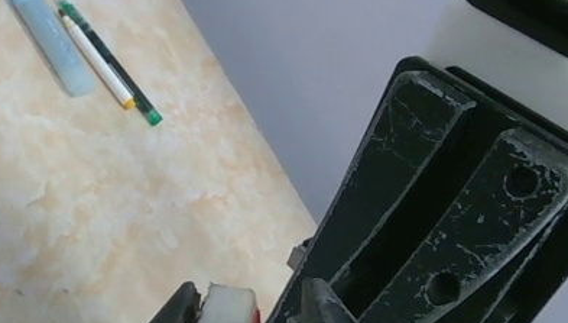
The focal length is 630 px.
estimated depth of the spot at column 259, row 301: 49.4 centimetres.
the spot at column 201, row 193–the spot at column 203, row 139 distance: 6.1 centimetres.
the spot at column 36, row 83 range from camera: 41.8 centimetres.
the spot at column 545, row 293 depth estimate: 18.5 centimetres.
the spot at column 39, row 125 depth: 40.2 centimetres.
